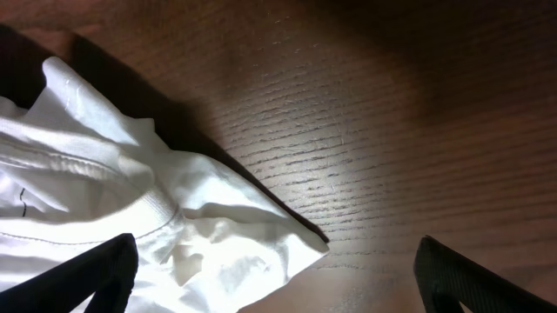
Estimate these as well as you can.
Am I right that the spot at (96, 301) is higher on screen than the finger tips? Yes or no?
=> no
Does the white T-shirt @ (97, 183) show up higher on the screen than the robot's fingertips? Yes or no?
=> yes
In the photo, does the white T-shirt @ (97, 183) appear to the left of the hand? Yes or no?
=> yes
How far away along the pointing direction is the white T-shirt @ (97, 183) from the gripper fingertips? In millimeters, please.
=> 52
